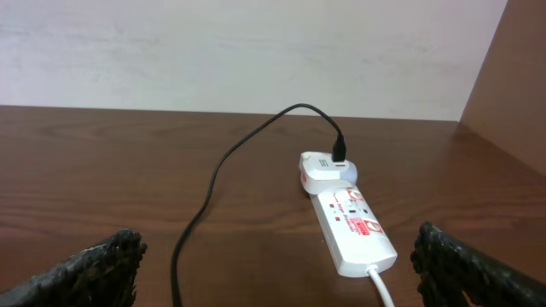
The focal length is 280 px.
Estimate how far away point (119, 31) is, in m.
0.517
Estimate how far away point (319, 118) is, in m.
0.637
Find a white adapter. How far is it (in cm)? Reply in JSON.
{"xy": [363, 251], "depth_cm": 27.6}
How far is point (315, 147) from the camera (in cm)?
51.2
